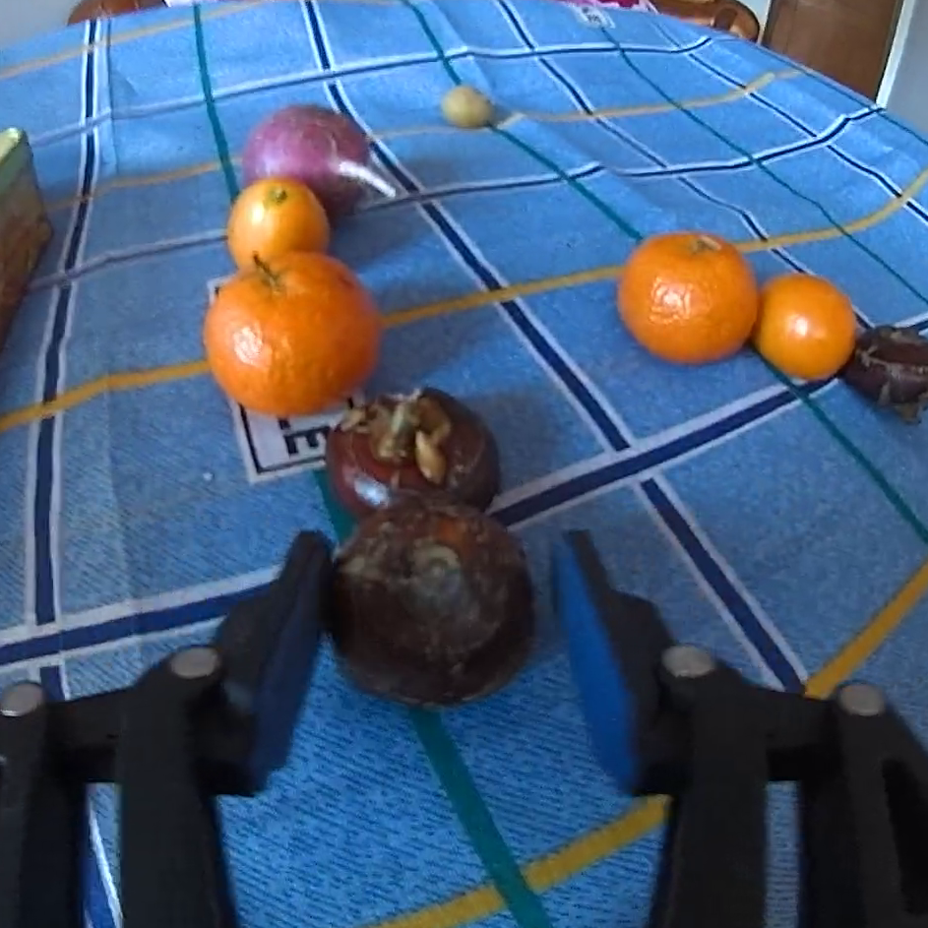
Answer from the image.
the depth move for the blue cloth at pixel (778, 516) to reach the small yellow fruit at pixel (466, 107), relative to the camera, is farther
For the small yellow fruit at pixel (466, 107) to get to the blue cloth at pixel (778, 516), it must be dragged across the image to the right.
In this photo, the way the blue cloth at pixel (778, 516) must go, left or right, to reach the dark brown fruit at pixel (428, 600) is left.
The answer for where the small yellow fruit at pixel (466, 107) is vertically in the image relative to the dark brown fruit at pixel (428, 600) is up.
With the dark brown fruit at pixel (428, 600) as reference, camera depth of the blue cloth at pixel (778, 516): farther.
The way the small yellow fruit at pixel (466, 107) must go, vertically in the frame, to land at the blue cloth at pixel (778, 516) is down.
